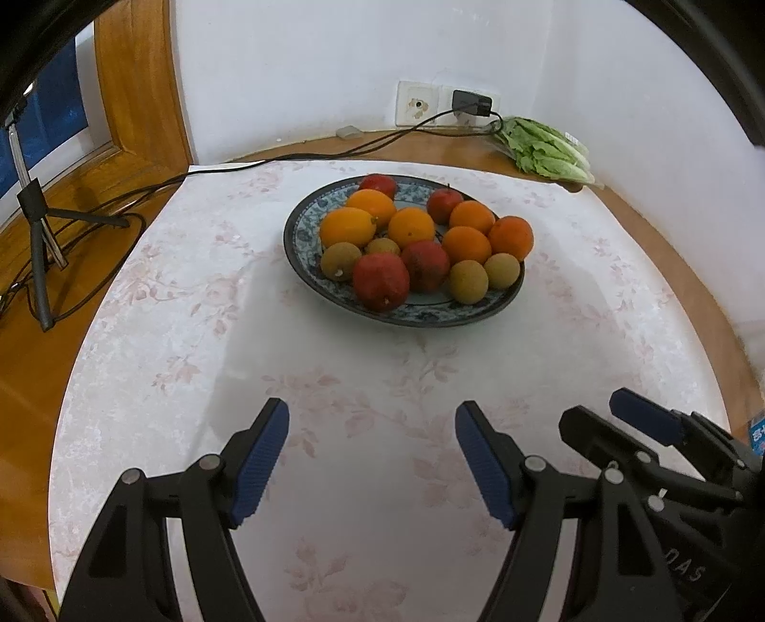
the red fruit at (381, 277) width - 0.030 m
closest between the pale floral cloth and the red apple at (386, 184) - the pale floral cloth
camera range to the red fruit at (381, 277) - 0.152 m
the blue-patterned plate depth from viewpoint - 0.172 m
